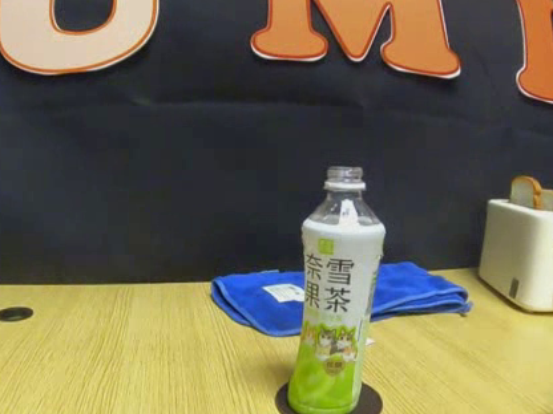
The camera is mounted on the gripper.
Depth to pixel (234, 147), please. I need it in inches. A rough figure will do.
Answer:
23 in
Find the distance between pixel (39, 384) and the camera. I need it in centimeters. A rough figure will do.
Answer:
29 cm
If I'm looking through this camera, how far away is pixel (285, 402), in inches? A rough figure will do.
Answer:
12 in
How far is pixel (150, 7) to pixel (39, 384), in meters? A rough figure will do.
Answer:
0.53 m
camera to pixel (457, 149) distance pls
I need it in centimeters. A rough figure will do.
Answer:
72 cm
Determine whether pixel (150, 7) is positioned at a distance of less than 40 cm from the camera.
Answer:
Nope
